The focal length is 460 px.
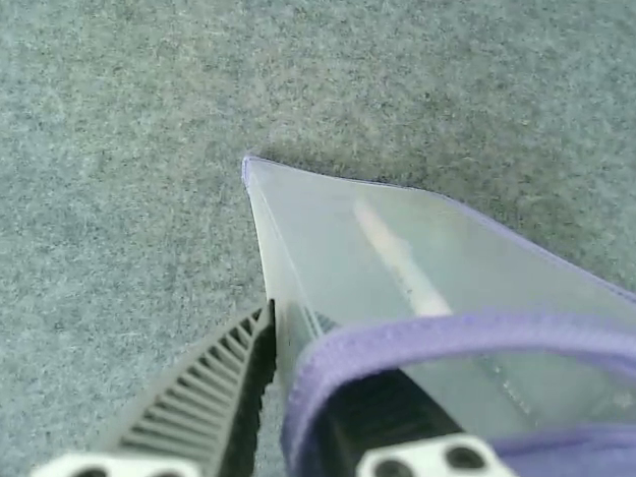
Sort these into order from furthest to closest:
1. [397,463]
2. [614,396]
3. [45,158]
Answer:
[45,158]
[614,396]
[397,463]

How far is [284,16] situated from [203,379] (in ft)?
0.90

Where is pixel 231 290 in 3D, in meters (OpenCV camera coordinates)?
(-0.054, 0.033, 0.287)

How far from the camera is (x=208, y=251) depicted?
0.946ft

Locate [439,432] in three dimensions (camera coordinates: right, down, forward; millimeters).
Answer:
(22, 35, 82)

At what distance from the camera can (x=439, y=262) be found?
0.26 metres

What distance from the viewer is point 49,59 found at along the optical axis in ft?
0.96

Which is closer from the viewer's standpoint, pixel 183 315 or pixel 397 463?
pixel 397 463

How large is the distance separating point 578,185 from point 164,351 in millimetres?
289

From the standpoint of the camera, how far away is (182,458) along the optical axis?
75 mm

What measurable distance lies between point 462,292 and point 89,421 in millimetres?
233

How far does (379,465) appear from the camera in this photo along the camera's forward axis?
0.233 ft

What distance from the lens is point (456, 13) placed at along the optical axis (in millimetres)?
315

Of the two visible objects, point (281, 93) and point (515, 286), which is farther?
point (281, 93)

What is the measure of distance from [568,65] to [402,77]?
11.5cm

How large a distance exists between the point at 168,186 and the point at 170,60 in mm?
83

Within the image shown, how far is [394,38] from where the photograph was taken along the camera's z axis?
1.017 ft

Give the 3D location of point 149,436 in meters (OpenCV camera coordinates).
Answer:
(-0.030, 0.035, 0.080)

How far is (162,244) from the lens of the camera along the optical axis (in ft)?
0.94

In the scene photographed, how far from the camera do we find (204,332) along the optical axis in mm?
284

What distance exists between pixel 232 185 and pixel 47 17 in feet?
0.53

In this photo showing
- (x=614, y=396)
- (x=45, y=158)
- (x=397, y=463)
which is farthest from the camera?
(x=45, y=158)

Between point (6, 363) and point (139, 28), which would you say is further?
point (139, 28)
